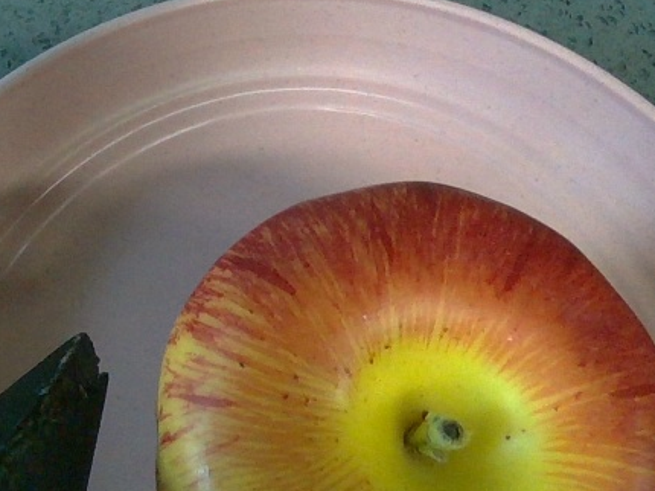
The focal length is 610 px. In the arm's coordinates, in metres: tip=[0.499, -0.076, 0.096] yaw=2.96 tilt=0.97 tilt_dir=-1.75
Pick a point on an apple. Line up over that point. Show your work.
Apple: pixel (407, 381)
Going straight down, the gripper lands at: (340, 342)
Gap right in the picture ~ 0.005 m
Gap up in the picture ~ -0.011 m
Picture right, in the arm's axes = (cos(yaw), sin(yaw)) = (cos(2.96), sin(2.96)) = (-0.984, 0.181)
Picture up, in the arm's axes = (-sin(yaw), cos(yaw)) = (-0.181, -0.984)
Move = gap right * picture right + gap up * picture up = 0.005 * (-0.984, 0.181) + (-0.011) * (-0.181, -0.984) = (-0.003, 0.012) m
Target = tip + move = (0.499, -0.076) + (-0.003, 0.012) = (0.496, -0.064) m
Distance to move = sqrt((-0.003)**2 + 0.012**2) = 0.012 m
Already lined up (within 0.02 m)? 0.012 < 0.02, so yes
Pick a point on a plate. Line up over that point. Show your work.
Plate: pixel (69, 206)
Going straight down, the gripper lands at: (340, 342)
Gap right in the picture ~ -0.060 m
Gap up in the picture ~ 0.037 m
Picture right, in the arm's axes = (cos(yaw), sin(yaw)) = (cos(2.96), sin(2.96)) = (-0.984, 0.181)
Picture up, in the arm's axes = (-sin(yaw), cos(yaw)) = (-0.181, -0.984)
Move = gap right * picture right + gap up * picture up = -0.060 * (-0.984, 0.181) + 0.037 * (-0.181, -0.984) = (0.052, -0.047) m
Target = tip + move = (0.499, -0.076) + (0.052, -0.047) = (0.551, -0.123) m
Distance to move = sqrt(0.052**2 + (-0.047)**2) = 0.070 m
Already lined up (within 0.02 m)? 0.070 >= 0.02, so no
